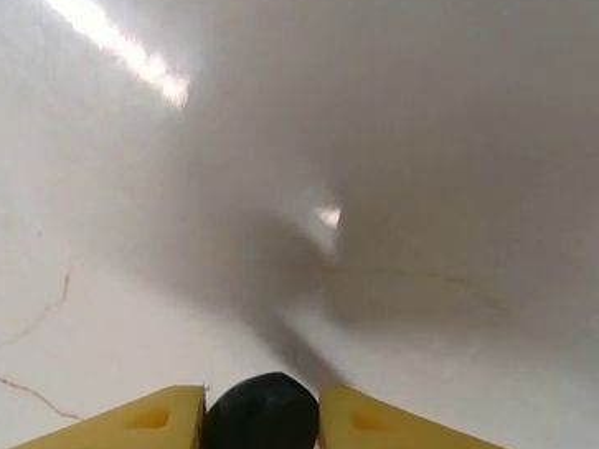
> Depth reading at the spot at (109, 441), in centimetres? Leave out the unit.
7.3
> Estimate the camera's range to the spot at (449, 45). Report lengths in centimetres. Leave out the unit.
8.0
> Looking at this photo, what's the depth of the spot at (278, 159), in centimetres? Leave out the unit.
9.1
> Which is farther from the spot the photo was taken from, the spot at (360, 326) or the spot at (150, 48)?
spot at (360, 326)
